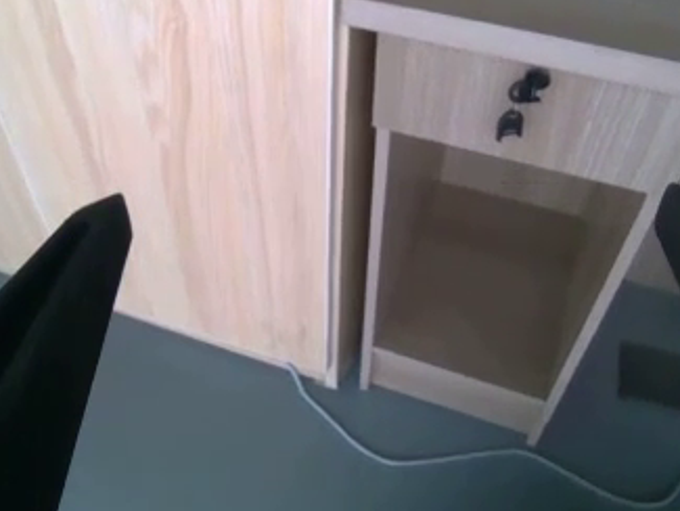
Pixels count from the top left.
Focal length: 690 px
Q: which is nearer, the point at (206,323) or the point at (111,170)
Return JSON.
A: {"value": "point at (111,170)"}
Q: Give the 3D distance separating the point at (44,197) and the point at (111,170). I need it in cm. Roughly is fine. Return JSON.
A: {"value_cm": 15}
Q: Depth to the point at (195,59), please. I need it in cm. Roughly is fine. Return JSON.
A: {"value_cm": 68}
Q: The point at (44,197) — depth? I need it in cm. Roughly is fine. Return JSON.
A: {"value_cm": 94}
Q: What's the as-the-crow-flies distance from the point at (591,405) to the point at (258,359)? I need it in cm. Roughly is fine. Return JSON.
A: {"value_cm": 53}
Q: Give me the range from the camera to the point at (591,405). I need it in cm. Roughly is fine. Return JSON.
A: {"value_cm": 109}
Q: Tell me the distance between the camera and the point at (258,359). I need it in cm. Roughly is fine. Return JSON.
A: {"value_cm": 108}
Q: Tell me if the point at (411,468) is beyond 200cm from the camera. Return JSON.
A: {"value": false}
